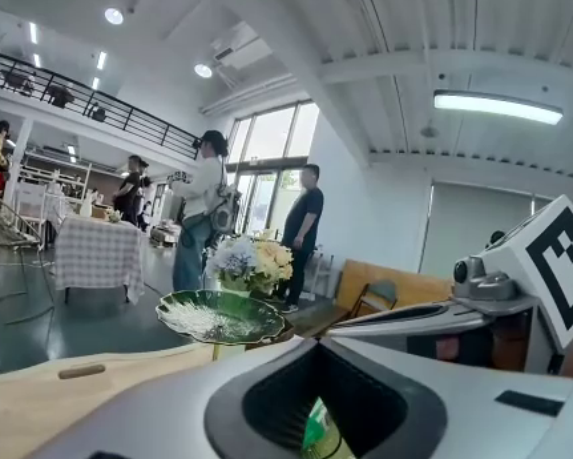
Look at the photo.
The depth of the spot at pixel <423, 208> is 271 cm.
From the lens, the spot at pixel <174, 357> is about 47 cm away.
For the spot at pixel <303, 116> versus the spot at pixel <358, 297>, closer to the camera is the spot at pixel <358, 297>.
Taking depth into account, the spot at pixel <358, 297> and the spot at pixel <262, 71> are 548 cm apart.
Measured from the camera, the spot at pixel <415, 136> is 238 cm away.
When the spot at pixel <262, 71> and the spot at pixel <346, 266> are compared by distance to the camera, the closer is the spot at pixel <346, 266>.
